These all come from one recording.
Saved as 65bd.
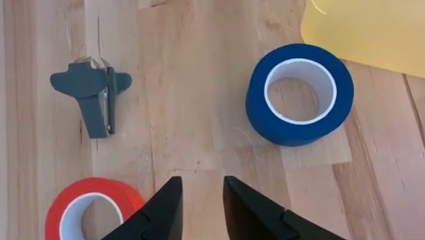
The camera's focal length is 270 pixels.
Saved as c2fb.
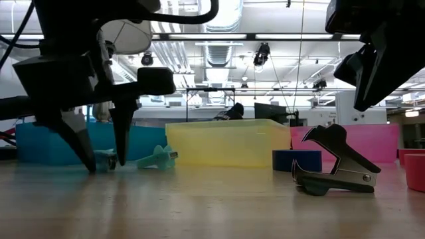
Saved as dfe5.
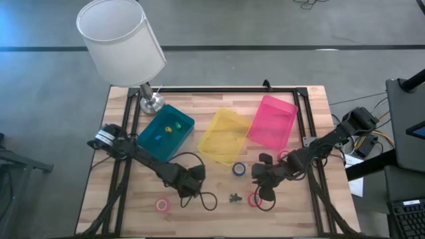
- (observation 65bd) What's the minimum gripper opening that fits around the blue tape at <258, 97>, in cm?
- 6.1 cm
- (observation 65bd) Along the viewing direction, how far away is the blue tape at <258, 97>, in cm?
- 16.2 cm
